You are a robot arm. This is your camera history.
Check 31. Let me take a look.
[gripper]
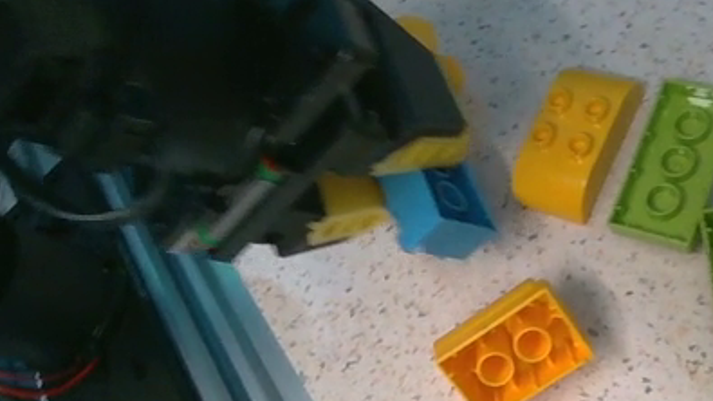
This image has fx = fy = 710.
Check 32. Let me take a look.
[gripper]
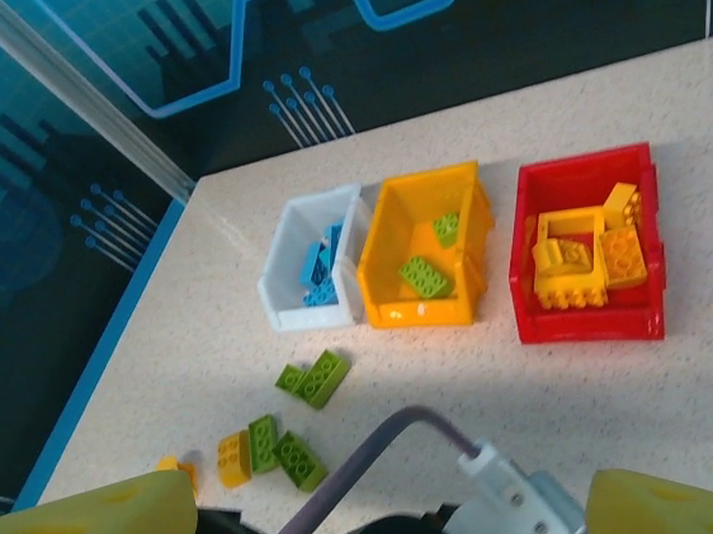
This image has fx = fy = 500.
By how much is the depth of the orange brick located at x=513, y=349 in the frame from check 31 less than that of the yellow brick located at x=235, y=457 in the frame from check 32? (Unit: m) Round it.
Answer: 0.31
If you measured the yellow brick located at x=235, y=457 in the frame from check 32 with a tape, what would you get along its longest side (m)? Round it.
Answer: 0.06
